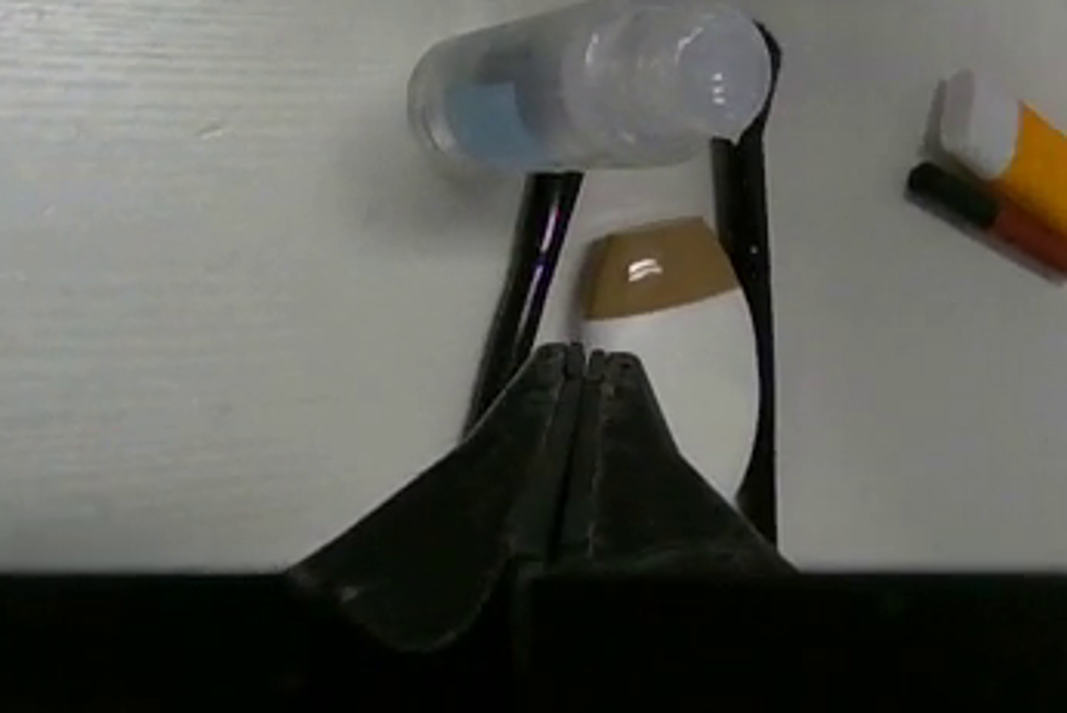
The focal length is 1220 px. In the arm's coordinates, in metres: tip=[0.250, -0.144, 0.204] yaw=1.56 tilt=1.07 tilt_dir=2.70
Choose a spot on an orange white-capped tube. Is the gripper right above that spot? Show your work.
Orange white-capped tube: pixel (994, 134)
Spot straight below the gripper: (156, 329)
Offset right in the image ≈ 0.295 m
Offset up in the image ≈ 0.066 m
Image right, in the arm's axes = (cos(yaw), sin(yaw)) = (cos(1.56), sin(1.56)) = (0.011, 1.000)
Image up, in the arm's axes = (-sin(yaw), cos(yaw)) = (-1.000, 0.011)
Move = offset right * image right + offset up * image up = 0.295 * (0.011, 1.000) + 0.066 * (-1.000, 0.011) = (-0.063, 0.296) m
New position = tip + move = (0.250, -0.144) + (-0.063, 0.296) = (0.187, 0.152) m
Length of the move = sqrt((-0.063)^2 + 0.296^2) = 0.303 m
Lined up (within 0.02 m)? 0.303 >= 0.02, so no
